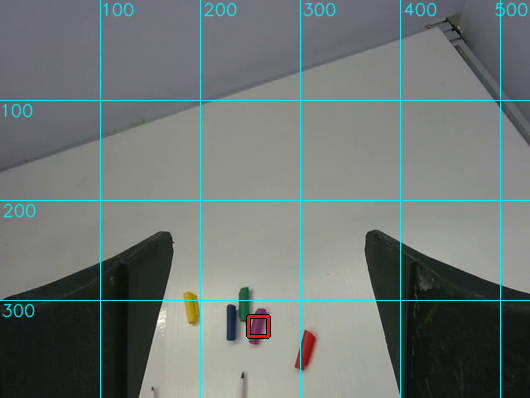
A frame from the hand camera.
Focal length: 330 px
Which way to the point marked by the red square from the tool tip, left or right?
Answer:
Left
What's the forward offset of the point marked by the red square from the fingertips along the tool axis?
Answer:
0.048 meters
